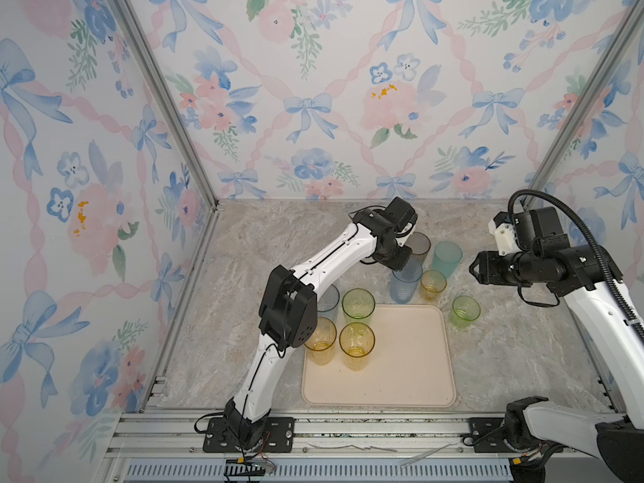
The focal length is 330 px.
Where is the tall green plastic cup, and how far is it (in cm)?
(361, 302), 80.8 cm
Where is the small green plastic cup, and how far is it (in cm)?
(465, 310), 95.1 cm
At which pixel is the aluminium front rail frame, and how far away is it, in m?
(350, 446), 0.744 m
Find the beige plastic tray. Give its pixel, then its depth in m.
(412, 363), 0.868 m
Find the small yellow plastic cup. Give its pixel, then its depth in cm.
(433, 282), 100.2 cm
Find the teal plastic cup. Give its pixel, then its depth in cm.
(447, 254), 97.0 cm
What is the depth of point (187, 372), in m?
0.849
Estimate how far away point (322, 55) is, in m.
0.891
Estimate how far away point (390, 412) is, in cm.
80.4
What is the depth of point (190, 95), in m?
0.962
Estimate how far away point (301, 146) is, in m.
1.100
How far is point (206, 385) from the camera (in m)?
0.826
